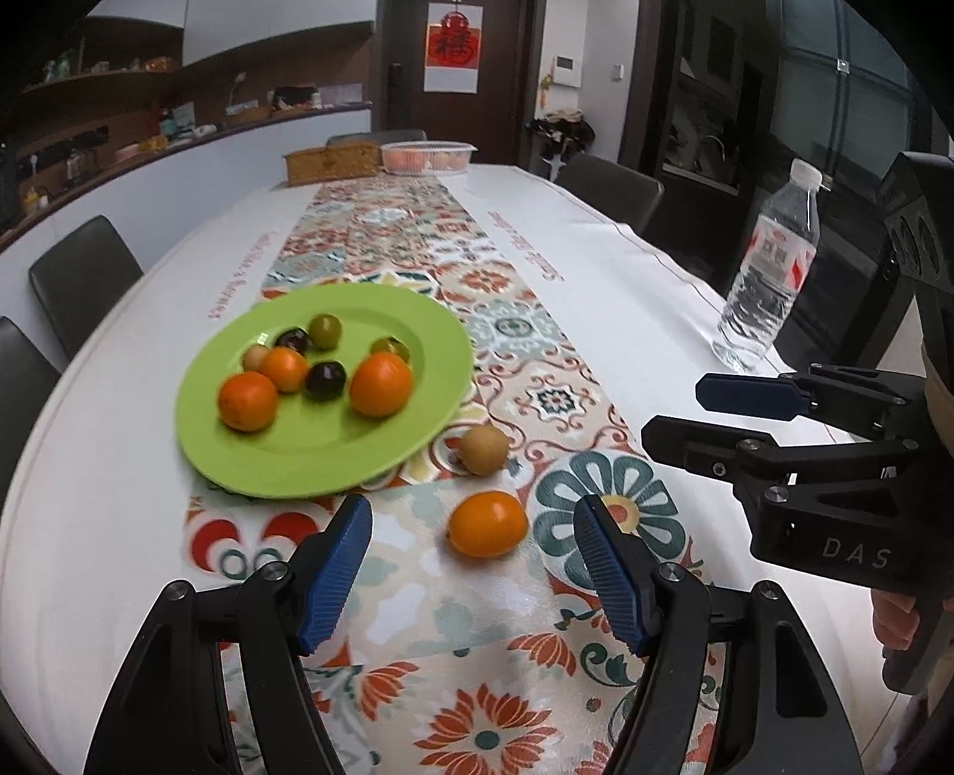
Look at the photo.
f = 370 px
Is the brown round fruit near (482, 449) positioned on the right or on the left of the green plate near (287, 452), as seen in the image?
Right.
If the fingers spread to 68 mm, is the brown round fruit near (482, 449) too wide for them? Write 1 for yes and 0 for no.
0
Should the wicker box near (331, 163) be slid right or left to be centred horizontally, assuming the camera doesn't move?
Right.
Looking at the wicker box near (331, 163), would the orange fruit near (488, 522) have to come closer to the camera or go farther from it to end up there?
Farther.
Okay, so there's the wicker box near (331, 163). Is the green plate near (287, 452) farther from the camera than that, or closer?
Closer.
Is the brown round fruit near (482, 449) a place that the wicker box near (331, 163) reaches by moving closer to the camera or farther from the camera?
Closer.
